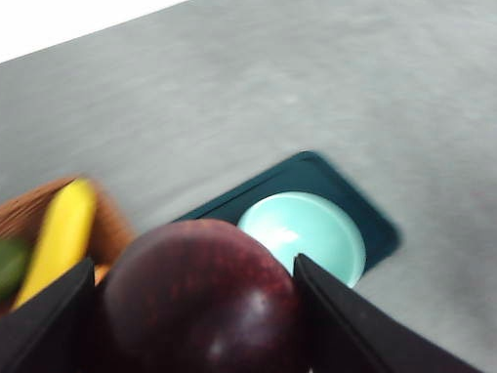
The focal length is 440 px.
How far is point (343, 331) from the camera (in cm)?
8.5
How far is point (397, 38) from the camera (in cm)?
74.4
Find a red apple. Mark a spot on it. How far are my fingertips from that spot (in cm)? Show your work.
Where the fingertips would meet: pixel (199, 269), depth ≈ 12.3 cm
Red apple: pixel (195, 317), depth ≈ 8.4 cm
Ahead = object depth − fingertip depth = 8.4 − 12.3 = -3.9 cm
Right of the fingertips ≈ -0.1 cm
Down from the fingertips ≈ 0.0 cm
Total distance = √(ahead² + right² + down²) = √((-3.9)² + (-0.1)² + 0.0²) = 3.9 cm
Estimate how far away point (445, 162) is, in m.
0.593
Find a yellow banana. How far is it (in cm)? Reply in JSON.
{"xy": [67, 220], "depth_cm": 41.8}
